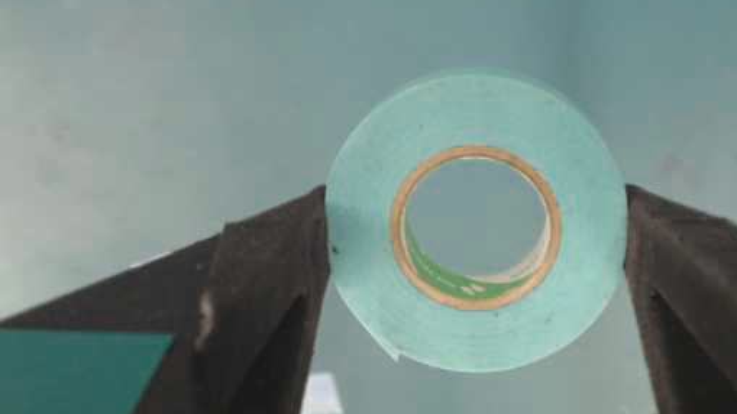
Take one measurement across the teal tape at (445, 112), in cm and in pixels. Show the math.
True span ≈ 5.2 cm
Edges: (476, 71), (476, 371)
Span in the image = 371 - 71 = 300 px
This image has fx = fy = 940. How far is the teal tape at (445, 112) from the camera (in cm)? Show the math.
Depth = focal length × true span / span in the image = 940 × 5.2 / 300 = 16.3 cm
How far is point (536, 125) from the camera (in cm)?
15.5
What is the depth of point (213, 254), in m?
0.12
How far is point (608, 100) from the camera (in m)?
0.31
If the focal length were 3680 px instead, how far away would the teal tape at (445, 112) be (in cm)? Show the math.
Depth = focal length × true span / span in the image = 3680 × 5.2 / 300 = 63.8 cm
